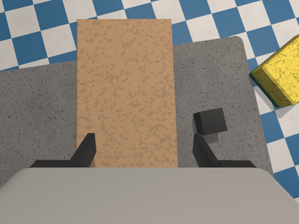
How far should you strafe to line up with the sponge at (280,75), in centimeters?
Looks like 15 centimeters to the right.

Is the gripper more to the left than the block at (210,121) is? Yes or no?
yes

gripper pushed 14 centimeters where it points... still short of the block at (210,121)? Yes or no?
no

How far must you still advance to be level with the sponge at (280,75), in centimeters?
That'd be 9 centimeters.

